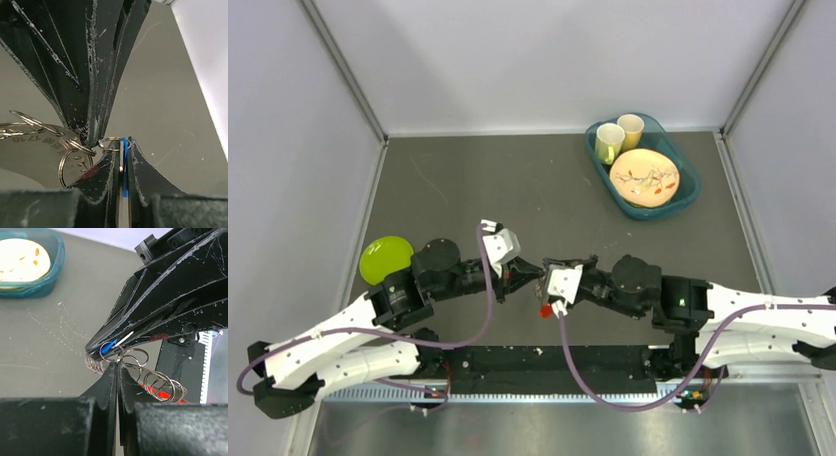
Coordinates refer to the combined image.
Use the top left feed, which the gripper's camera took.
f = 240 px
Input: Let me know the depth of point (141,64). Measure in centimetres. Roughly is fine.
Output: 65 centimetres
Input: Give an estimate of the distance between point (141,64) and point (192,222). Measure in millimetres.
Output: 639 millimetres
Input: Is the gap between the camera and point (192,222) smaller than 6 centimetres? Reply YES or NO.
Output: YES
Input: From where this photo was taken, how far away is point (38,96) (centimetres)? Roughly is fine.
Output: 45 centimetres
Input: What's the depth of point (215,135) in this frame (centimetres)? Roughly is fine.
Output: 73 centimetres
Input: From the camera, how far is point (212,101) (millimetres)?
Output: 771 millimetres
